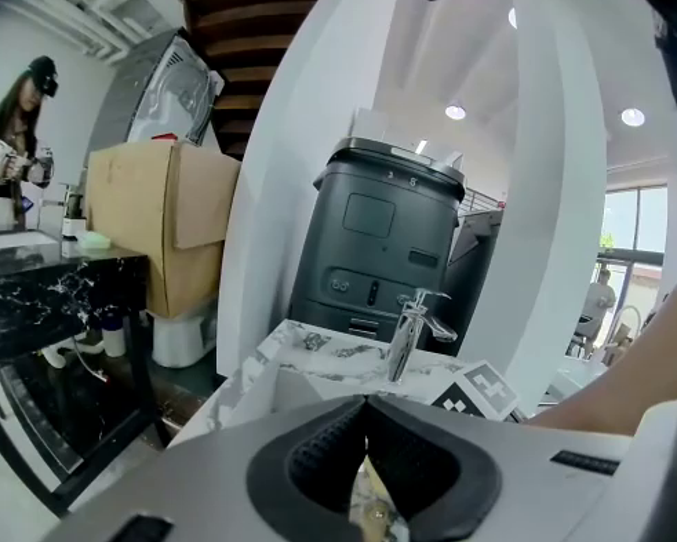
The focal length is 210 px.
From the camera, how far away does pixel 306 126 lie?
2.573 feet

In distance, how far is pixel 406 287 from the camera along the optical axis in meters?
0.69

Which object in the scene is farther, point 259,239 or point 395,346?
point 259,239

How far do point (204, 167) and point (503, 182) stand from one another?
5.75m

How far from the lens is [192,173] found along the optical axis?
1.468ft

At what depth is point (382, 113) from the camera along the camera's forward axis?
1.62 m

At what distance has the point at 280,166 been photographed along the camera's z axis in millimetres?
693

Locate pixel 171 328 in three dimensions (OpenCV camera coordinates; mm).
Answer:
(-744, 235, 787)

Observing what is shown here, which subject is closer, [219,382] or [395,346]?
[395,346]

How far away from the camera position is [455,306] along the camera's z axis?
90.0 centimetres

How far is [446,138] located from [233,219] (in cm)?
509.3

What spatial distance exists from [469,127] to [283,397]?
18.479 feet

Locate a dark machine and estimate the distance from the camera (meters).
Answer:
[377,248], 0.681 meters

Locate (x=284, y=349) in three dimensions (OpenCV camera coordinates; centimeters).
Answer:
(-9.3, 13.1, 33.5)

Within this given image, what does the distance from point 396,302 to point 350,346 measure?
0.36 metres

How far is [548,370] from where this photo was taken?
0.36 m

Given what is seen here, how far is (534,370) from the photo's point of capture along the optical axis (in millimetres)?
363
